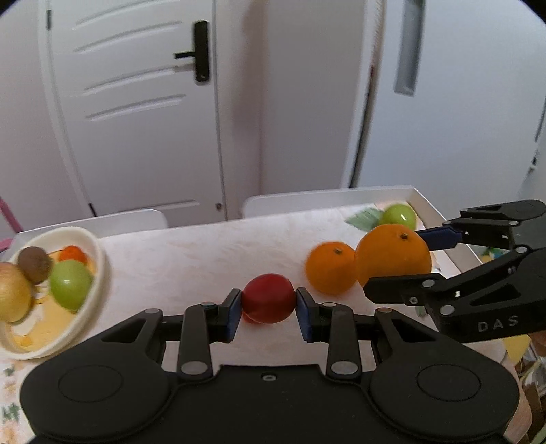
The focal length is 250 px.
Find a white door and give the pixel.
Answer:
(137, 102)

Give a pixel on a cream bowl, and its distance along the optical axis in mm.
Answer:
(100,270), 232 mm

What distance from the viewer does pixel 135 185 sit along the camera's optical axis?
116.5cm

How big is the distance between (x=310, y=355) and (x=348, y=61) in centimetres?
40.5

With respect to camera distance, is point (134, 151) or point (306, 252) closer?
point (306, 252)

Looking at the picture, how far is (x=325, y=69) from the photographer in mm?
396

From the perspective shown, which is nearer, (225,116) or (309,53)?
(309,53)

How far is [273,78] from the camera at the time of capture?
75.5 cm

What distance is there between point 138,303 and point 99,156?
1.128m

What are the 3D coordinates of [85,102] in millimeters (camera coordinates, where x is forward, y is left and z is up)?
(809, 835, 606)

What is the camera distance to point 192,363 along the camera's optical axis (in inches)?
2.40

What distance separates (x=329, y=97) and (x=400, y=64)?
0.497 ft

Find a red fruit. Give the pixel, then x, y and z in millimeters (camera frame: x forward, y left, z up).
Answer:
(268,297), at (136, 0, -33)

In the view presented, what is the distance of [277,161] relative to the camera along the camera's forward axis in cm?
89.7

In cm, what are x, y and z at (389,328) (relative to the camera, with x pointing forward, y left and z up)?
(7.9, -4.3, -3.3)

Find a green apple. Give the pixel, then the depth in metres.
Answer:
(69, 283), 0.195 metres

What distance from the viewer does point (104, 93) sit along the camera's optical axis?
81.8 centimetres

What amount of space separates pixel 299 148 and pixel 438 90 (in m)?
0.379

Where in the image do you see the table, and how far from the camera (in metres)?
(204,253), 0.300 metres

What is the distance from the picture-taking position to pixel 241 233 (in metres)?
0.326

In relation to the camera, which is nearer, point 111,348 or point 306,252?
point 111,348

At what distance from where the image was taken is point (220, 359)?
20.6 centimetres
